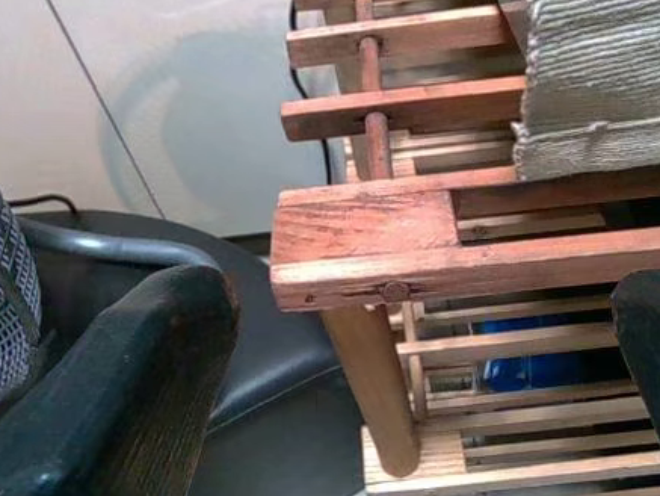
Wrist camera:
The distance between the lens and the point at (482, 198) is 0.188m.
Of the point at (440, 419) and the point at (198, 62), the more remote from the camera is the point at (198, 62).
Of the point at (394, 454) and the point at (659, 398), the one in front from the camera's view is the point at (659, 398).
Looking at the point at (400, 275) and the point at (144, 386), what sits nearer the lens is the point at (144, 386).
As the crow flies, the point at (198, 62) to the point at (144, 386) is 0.686m.
